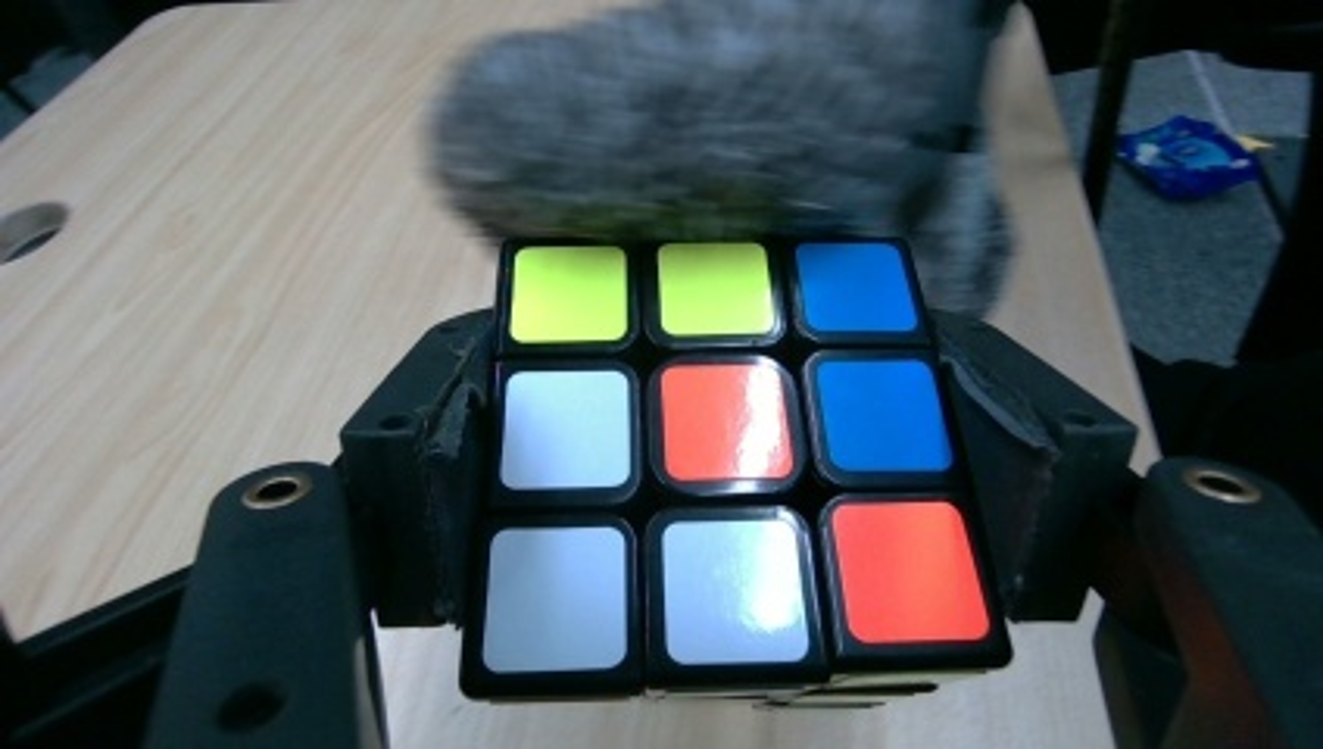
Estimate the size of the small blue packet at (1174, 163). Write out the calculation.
Actual span ≈ 20.4 cm
Endpoints: (1138, 176), (1238, 141)
Span in the image = √((1238 − 1138)² + (176 − 141)²) = 106 px
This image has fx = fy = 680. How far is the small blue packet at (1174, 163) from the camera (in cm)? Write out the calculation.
Depth = focal length × actual span ÷ span in the image = 680 × 20.4 ÷ 106 = 130.9 cm
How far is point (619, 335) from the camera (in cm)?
9.5
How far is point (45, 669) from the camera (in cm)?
6.0
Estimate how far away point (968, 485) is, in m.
0.08
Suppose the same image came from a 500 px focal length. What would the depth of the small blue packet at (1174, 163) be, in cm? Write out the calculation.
Depth = focal length × actual span ÷ span in the image = 500 × 20.4 ÷ 106 = 96.2 cm
